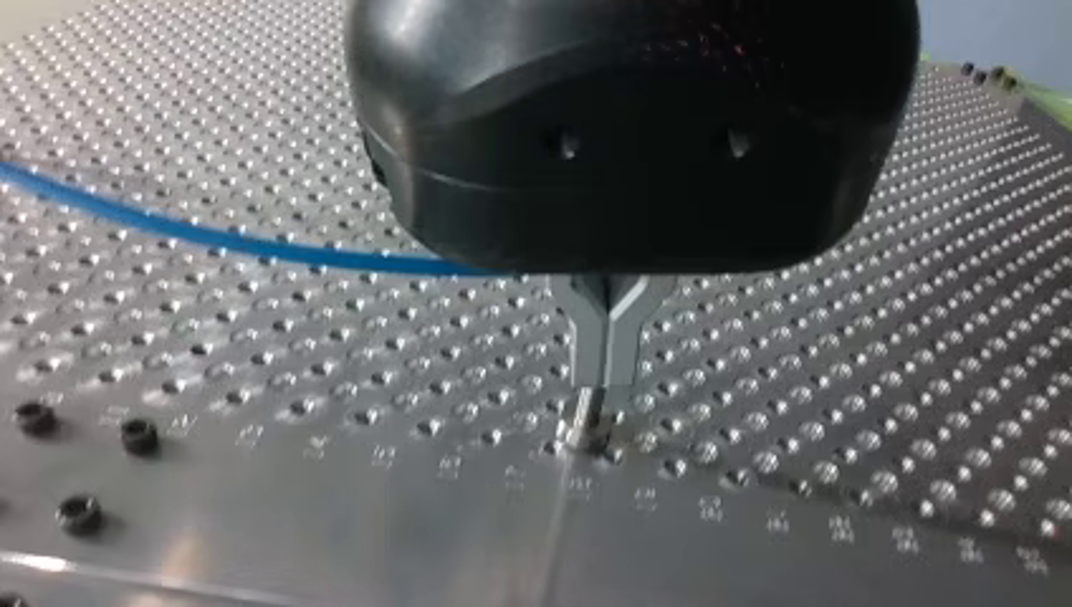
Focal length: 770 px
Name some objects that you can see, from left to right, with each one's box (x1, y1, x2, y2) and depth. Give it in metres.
- black screw: [13, 402, 56, 438], 0.219 m
- black screw: [56, 493, 104, 536], 0.197 m
- black screw: [121, 417, 159, 455], 0.219 m

